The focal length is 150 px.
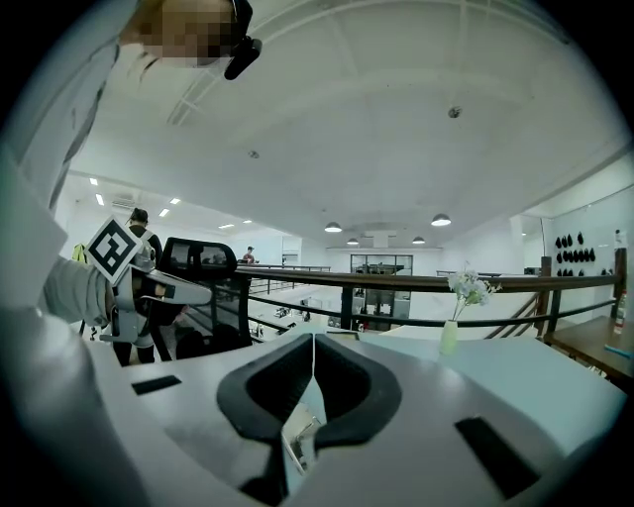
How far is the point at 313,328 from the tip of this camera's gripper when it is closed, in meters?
0.634

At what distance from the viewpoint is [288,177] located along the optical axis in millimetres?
3344

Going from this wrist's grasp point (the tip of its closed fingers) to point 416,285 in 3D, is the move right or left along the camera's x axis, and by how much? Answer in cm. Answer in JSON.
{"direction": "right", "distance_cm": 46.9}

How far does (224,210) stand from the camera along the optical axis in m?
2.834

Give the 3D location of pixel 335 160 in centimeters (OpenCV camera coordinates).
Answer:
(39.8, -212.9, 288.7)

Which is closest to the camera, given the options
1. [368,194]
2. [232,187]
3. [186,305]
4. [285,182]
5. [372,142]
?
[186,305]

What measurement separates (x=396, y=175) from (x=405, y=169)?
0.899 ft

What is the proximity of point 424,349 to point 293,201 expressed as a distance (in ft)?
14.201

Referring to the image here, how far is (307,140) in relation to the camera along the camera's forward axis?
235.3 cm

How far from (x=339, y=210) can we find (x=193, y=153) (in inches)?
168.91

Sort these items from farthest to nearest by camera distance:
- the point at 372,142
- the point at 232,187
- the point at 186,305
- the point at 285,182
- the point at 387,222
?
the point at 387,222 > the point at 285,182 > the point at 232,187 > the point at 372,142 > the point at 186,305

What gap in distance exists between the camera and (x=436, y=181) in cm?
297.6

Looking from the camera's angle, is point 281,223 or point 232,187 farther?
point 281,223

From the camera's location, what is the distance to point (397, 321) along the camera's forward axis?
0.685m

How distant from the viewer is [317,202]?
4507mm

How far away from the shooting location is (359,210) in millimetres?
4958

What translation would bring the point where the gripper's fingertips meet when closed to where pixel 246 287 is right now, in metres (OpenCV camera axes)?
(-0.378, 0.102, 0.660)

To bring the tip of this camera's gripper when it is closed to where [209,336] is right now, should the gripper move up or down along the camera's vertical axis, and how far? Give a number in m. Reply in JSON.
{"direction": "down", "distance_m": 0.281}

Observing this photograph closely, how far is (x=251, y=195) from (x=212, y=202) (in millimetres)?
878

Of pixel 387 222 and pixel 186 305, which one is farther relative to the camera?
pixel 387 222

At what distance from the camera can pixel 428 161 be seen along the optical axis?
2.506 meters

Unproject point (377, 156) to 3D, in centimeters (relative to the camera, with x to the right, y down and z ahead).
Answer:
(130.5, -219.3, 271.4)

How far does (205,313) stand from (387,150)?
368.5 centimetres

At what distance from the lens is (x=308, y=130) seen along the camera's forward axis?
2.150 m

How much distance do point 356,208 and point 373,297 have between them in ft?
14.207

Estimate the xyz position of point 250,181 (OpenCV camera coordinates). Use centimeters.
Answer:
(-147.3, -171.6, 293.6)

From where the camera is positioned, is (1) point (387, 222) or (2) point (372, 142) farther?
(1) point (387, 222)
